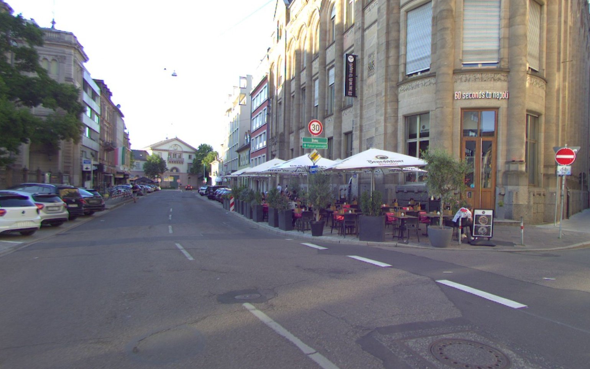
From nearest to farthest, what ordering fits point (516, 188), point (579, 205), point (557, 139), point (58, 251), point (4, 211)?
point (58, 251) < point (4, 211) < point (516, 188) < point (557, 139) < point (579, 205)

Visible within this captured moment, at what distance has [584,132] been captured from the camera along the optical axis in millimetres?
34613

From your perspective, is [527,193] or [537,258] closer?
[537,258]

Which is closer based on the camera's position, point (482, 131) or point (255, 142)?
point (482, 131)

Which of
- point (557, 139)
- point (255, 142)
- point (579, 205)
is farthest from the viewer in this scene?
point (255, 142)

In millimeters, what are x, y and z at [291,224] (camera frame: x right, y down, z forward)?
(-104, 1500, 15006)

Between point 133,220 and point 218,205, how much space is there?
13.4m

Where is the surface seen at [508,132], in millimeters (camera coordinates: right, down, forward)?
(10068, -2351, 17483)

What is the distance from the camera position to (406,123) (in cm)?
2040

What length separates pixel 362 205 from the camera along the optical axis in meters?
12.0

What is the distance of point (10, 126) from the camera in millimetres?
22109

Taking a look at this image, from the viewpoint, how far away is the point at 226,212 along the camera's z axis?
24.6 meters

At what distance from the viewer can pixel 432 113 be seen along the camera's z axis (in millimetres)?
18667

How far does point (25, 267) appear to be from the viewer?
8.04 m

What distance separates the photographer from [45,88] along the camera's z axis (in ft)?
84.3

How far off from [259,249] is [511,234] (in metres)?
9.37

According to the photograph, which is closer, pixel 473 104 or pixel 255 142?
pixel 473 104

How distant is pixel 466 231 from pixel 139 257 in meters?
10.4

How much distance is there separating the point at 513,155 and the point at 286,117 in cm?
2658

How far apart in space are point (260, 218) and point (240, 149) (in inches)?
2147

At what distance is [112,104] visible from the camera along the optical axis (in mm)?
75236

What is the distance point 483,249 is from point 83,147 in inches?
2210

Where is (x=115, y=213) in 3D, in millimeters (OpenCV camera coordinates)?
(-10568, 1647, 23048)
